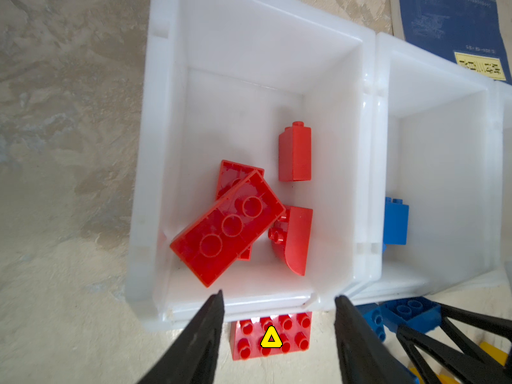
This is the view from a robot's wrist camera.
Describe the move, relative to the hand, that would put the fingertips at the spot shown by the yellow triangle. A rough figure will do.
6 millimetres left; 86 millimetres down; 40 millimetres forward.

